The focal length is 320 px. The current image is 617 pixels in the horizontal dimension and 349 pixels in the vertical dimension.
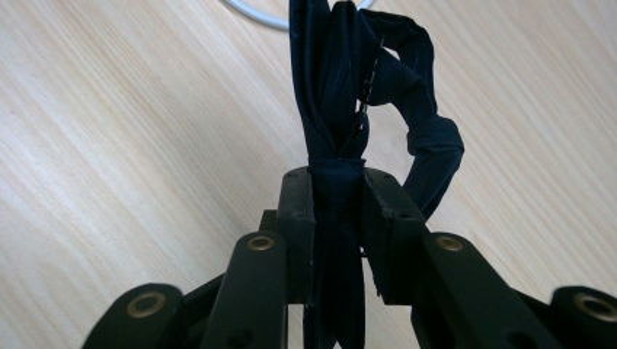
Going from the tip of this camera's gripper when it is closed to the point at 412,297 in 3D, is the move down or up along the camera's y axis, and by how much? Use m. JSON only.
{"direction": "down", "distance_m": 0.021}

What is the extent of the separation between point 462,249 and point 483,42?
23.0cm

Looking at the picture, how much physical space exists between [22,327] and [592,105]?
40.1 centimetres

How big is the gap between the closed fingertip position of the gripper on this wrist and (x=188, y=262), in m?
0.095

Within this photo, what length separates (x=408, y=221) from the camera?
7.3 cm

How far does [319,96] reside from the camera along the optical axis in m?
0.095

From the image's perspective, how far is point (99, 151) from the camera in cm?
16.2

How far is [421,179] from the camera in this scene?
0.101m

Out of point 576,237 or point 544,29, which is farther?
point 544,29

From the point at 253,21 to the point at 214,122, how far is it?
0.070 m

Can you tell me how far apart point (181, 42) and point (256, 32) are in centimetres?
4.5

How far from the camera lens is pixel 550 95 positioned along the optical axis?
0.247 metres

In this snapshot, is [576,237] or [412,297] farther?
[576,237]

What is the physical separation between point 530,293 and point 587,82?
0.598ft

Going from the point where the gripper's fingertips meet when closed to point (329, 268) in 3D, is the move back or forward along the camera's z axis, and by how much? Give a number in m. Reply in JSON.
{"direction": "back", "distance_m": 0.017}

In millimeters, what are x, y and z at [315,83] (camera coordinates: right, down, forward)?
(2, -28, 96)

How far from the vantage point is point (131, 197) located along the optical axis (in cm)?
16.2

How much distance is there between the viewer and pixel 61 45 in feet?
0.544

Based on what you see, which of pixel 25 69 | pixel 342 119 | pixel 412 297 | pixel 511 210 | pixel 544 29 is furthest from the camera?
pixel 544 29

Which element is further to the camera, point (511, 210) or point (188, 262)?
point (511, 210)

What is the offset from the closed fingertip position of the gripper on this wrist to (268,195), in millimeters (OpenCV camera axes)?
(-31, 3, 68)

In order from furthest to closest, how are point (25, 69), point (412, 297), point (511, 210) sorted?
1. point (511, 210)
2. point (25, 69)
3. point (412, 297)

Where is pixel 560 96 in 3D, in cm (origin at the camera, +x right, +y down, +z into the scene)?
(20.2, -6.3, 25.0)

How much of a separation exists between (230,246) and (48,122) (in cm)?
11.1

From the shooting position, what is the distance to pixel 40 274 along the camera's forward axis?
0.482 feet

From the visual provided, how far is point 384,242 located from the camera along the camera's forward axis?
76mm

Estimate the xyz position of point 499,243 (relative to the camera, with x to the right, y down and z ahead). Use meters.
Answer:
(0.131, 0.046, 0.213)
